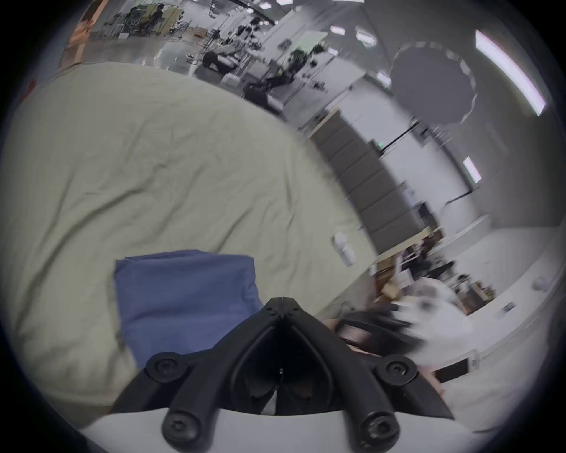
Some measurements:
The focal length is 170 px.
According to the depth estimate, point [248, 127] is 636 millimetres from the camera.
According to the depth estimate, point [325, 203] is 753 millimetres from the camera.
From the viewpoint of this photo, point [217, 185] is 351 millimetres away.
